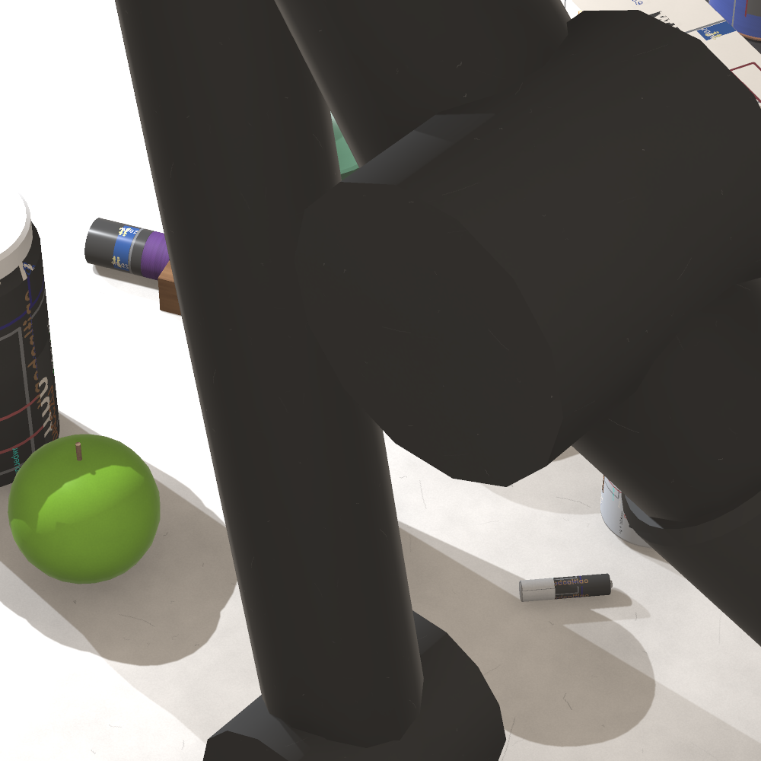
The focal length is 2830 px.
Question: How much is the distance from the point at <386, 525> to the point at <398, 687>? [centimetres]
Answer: 7.3 cm.

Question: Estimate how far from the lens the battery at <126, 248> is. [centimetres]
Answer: 154.2 cm.

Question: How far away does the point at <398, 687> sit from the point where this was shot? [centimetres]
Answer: 105.2 cm.

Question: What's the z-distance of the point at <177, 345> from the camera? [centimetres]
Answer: 151.7 cm.

